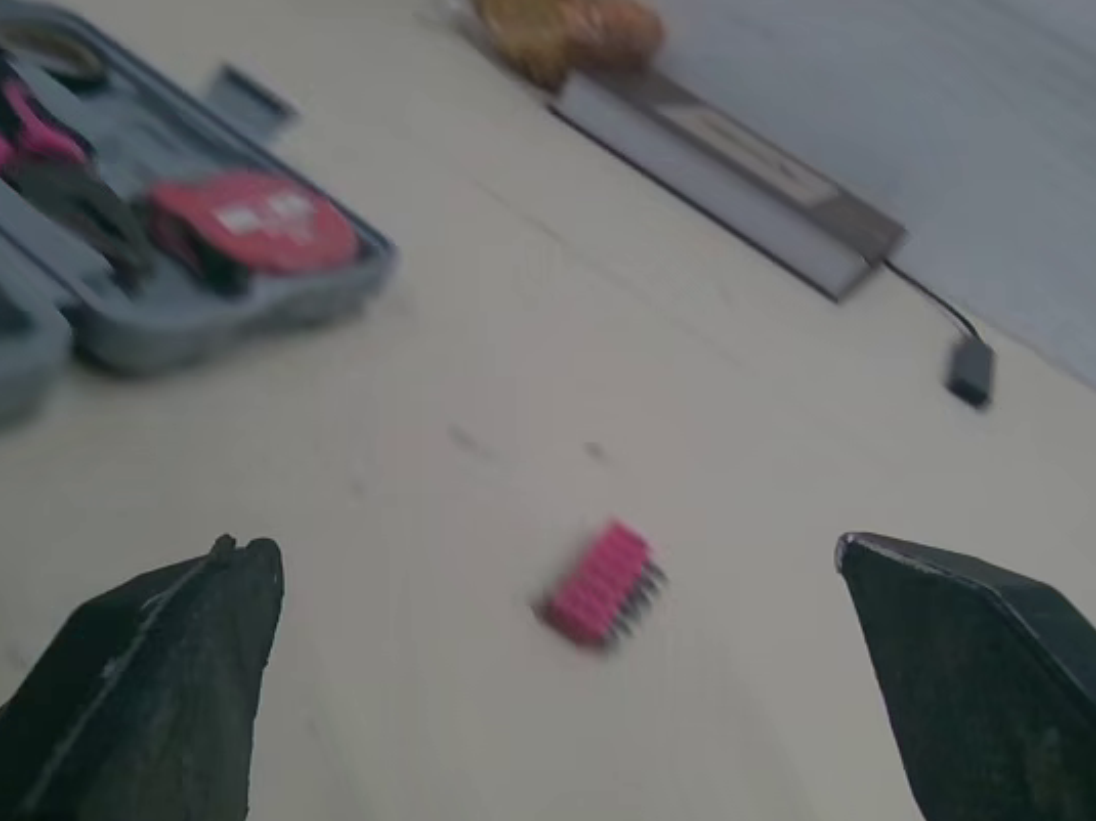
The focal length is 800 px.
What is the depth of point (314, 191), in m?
0.290
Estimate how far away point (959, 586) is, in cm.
7.4
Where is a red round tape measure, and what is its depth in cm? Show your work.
Position in the image: (257, 220)
Edge pixels: (150, 224), (351, 224)
Size in pixels = 351 - 150 = 201 px
Real size ≈ 6.5 cm
Distance = focal length × real size / size in pixels = 800 × 6.5 / 201 = 25.9 cm
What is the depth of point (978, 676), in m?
0.072
